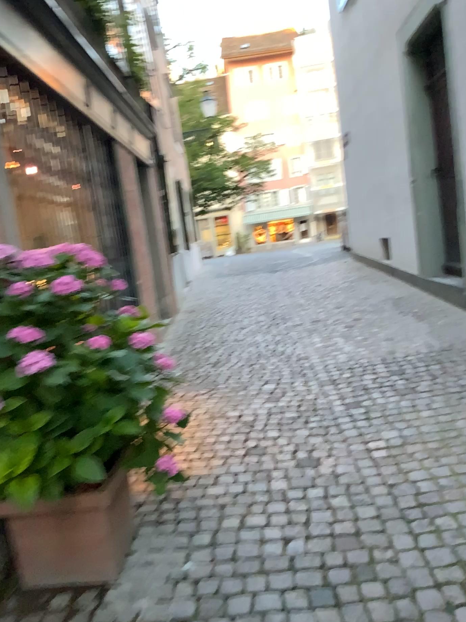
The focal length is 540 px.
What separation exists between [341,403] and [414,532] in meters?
1.50

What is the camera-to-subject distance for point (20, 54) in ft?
9.83

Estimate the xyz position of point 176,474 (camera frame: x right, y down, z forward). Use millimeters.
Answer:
(-299, 873, 2903)

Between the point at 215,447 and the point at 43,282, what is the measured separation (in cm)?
167

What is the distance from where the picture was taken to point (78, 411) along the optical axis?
1.95 metres

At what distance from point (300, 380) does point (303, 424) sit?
0.84 meters

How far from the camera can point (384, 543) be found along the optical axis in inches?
84.8

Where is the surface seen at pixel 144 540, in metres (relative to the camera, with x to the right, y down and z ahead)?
(-0.39, 1.00, 2.36)

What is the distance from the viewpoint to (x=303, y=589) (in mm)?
1955

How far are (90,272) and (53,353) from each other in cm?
61

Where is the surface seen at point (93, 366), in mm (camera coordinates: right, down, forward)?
(-510, 200, 1983)

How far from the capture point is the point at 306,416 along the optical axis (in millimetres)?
3528

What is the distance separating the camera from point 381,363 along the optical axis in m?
4.32

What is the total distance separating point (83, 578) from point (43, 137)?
2554mm

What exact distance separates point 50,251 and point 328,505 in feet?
5.43

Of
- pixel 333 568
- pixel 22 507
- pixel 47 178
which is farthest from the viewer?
pixel 47 178

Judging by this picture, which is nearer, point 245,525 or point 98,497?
point 98,497

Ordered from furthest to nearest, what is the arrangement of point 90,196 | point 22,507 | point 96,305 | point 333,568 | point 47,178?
1. point 90,196
2. point 47,178
3. point 96,305
4. point 333,568
5. point 22,507

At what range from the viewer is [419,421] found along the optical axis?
3158 millimetres

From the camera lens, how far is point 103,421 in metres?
1.98

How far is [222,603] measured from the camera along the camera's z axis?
6.33 feet

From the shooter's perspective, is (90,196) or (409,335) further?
(409,335)

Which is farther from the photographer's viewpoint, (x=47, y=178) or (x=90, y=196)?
(x=90, y=196)
